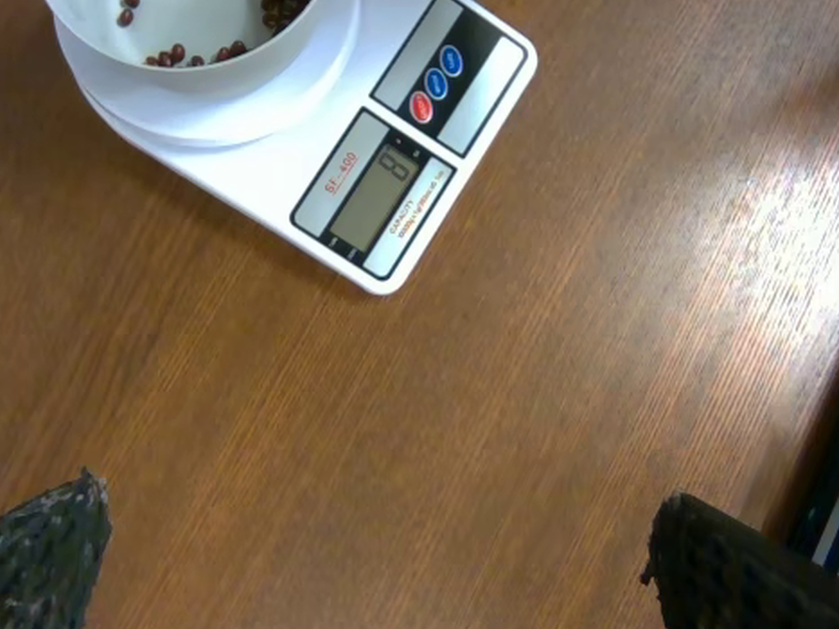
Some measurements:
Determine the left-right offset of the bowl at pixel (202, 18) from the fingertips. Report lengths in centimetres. Left 8.5 centimetres.
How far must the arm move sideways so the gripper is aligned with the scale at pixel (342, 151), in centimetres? Left 2.2 centimetres.
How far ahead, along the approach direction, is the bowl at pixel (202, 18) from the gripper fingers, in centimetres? Approximately 22.7 centimetres.
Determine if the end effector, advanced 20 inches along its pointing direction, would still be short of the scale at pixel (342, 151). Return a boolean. False
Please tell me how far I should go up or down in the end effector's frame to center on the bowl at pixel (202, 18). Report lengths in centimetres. Up 7.7 centimetres.
